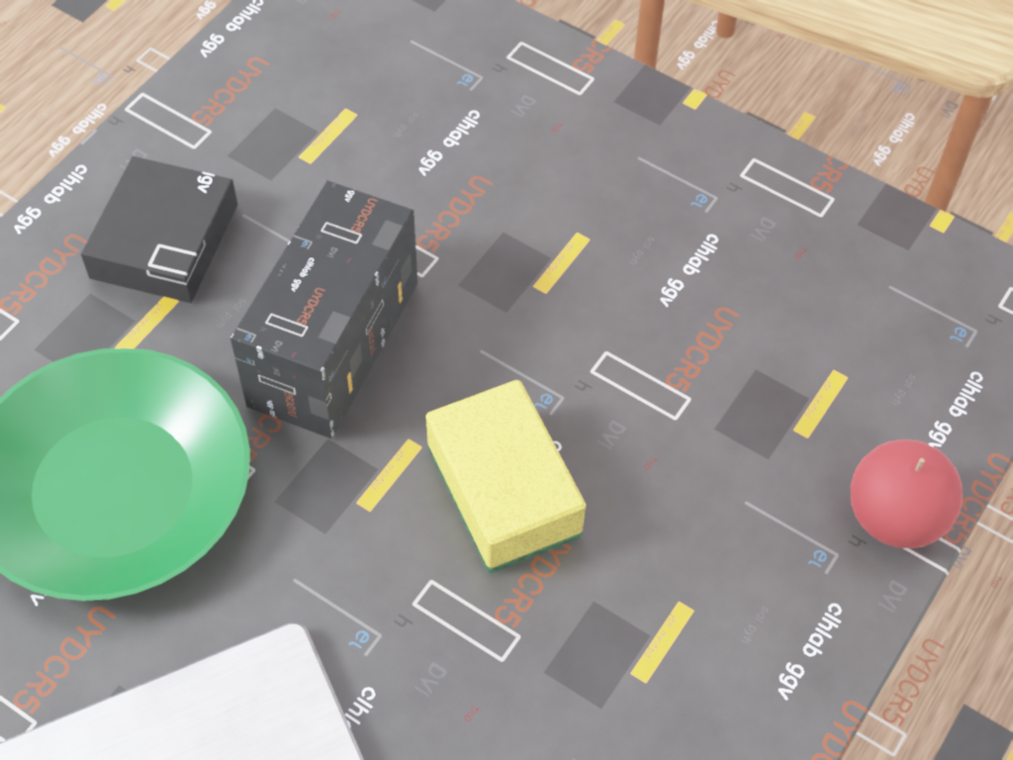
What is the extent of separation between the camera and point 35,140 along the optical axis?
2241mm

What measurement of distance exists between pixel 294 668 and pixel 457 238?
12.07 inches

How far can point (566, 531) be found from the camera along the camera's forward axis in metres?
0.89

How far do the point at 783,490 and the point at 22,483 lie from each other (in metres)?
0.44

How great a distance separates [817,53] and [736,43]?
0.12 meters

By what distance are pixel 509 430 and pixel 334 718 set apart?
185mm

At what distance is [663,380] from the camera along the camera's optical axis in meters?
0.97

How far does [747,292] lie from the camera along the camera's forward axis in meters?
1.00

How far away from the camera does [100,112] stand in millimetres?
2269

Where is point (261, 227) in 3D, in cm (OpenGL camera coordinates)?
(-15.6, 9.7, -102.5)

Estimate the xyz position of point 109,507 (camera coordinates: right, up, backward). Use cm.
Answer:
(-22.5, -7.2, -91.2)

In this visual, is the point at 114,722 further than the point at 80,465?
No

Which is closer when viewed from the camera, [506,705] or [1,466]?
[506,705]

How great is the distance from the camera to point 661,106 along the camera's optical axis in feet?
3.56

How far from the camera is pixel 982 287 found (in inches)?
39.67

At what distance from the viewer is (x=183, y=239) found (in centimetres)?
98.4

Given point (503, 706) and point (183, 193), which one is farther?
point (183, 193)

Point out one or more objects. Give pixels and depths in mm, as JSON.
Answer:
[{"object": "sponge", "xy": [505, 476], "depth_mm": 886}]
